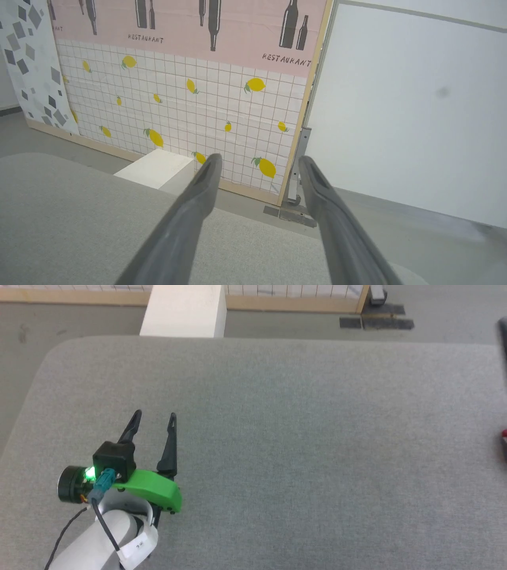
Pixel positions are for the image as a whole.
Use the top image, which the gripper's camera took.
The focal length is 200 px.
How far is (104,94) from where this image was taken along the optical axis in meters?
0.980

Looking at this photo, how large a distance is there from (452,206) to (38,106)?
2.412 meters

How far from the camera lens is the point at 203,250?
1.100ft

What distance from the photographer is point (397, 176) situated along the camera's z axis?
0.935 meters

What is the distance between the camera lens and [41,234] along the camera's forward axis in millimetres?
308

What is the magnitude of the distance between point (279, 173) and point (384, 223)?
0.589m

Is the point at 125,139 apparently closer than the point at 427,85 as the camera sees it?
No

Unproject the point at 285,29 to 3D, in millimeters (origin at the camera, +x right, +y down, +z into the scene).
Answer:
(104, -379, 661)

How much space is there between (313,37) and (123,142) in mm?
1076

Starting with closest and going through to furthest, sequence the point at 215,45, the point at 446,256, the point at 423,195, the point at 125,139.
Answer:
the point at 215,45, the point at 446,256, the point at 423,195, the point at 125,139

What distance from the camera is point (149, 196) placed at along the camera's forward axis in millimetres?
440

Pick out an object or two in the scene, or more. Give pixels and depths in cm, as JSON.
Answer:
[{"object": "white block", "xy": [152, 168], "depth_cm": 87.6}]

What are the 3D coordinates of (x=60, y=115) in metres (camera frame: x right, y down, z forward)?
(-1.177, -0.159, 1.142)

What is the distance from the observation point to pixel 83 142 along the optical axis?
1180 millimetres

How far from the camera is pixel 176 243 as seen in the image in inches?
2.44

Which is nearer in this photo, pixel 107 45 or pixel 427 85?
pixel 427 85

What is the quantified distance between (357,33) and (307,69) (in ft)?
0.946

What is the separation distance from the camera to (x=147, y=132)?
0.999m
